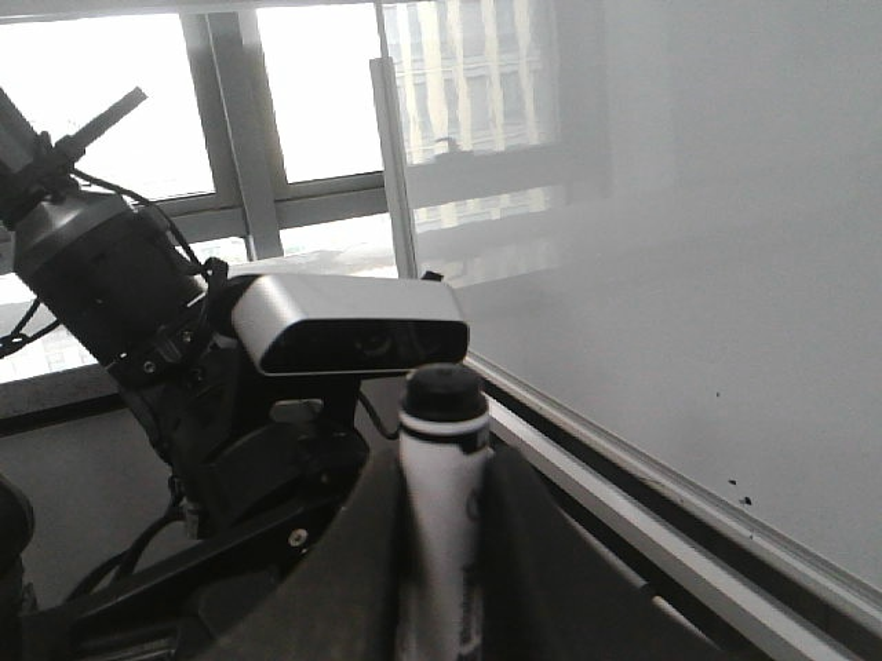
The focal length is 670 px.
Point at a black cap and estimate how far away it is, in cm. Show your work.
Position in the image: (443, 393)
Edges: (405, 392), (481, 392)
Span in pixels = 481 - 405 = 76 px
Real span: about 1.3 cm
Depth = focal length * real span / span in pixels = 670 * 1.3 / 76 = 11.5 cm
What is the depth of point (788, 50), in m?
0.272
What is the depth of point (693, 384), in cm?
36.7
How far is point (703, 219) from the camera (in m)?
0.336
